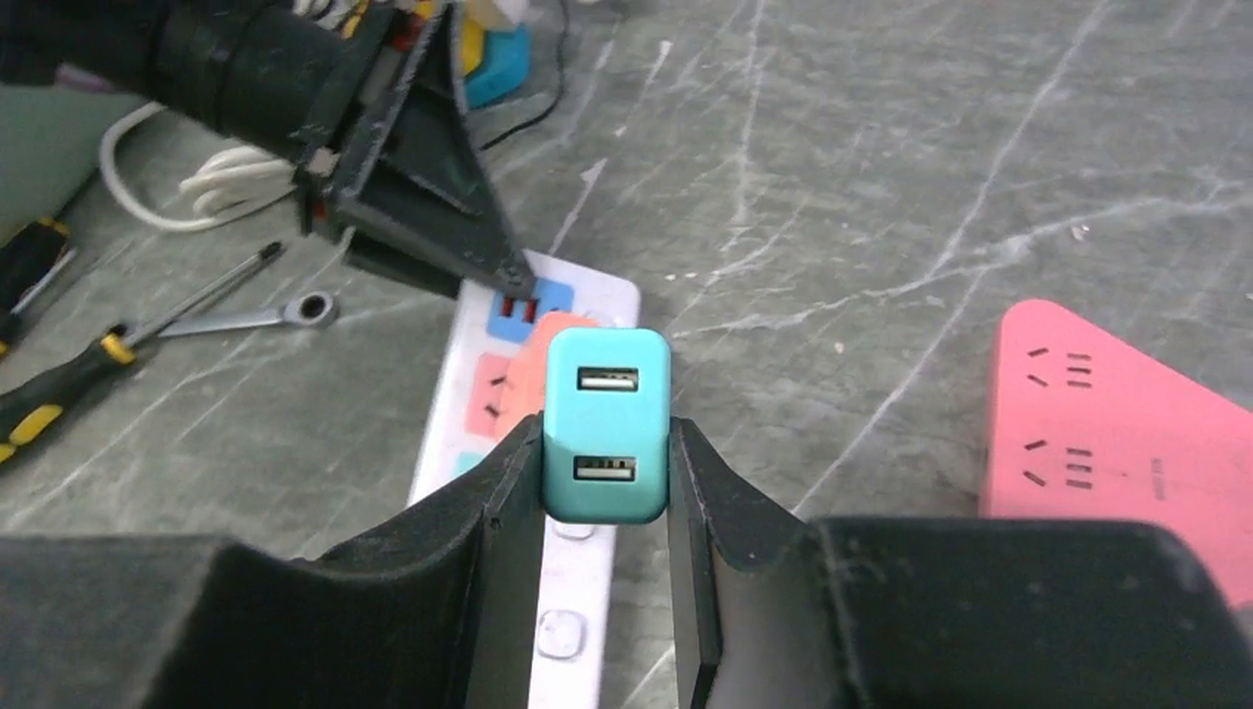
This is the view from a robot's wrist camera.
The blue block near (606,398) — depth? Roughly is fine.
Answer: 13 centimetres
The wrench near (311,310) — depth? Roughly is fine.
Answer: 36 centimetres
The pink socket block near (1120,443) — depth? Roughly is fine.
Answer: 24 centimetres
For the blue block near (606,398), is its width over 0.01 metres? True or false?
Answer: true
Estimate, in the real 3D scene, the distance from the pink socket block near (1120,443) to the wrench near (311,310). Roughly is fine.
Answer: 39 centimetres
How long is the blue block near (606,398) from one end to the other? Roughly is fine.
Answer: 4 centimetres
